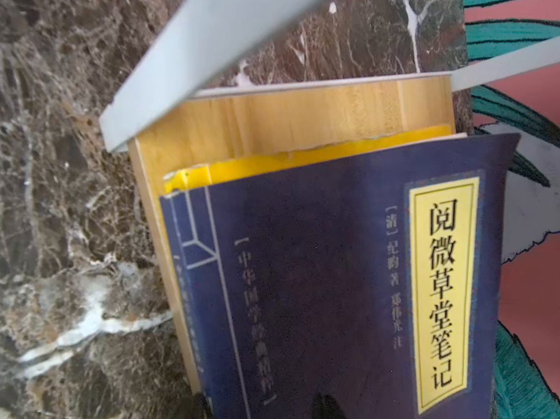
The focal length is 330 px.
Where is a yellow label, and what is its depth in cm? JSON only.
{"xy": [443, 203], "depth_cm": 12.4}
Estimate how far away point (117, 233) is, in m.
0.132
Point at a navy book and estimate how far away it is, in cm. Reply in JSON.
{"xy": [339, 261], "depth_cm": 10.7}
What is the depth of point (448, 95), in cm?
20.2
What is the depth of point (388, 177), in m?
0.112
